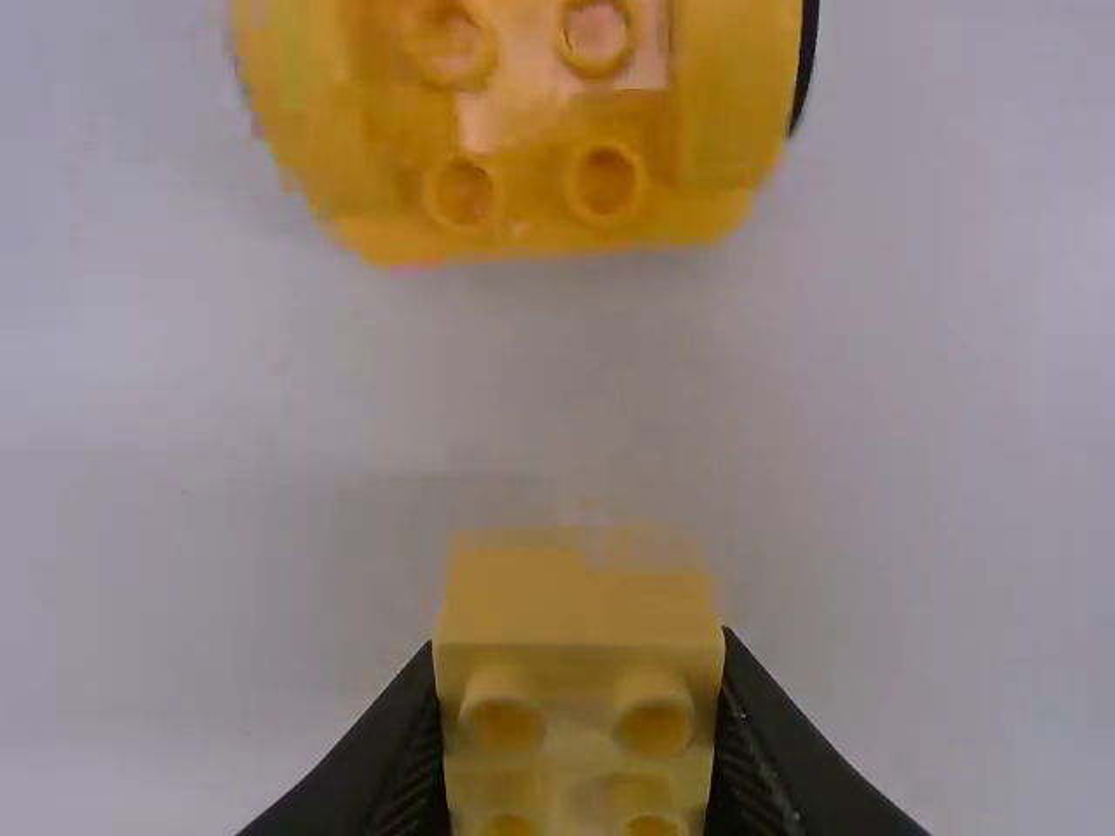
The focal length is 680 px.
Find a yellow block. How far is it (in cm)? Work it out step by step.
Pixel: (577, 610)
Edge pixels: (436, 680), (720, 680)
Apparent size = 720 - 436 = 284 px
Real size: about 3.3 cm
Depth = focal length * real size / apparent size = 680 * 3.3 / 284 = 7.9 cm
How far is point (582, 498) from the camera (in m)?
0.114
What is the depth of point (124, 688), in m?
0.132
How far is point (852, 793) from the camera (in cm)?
5.5
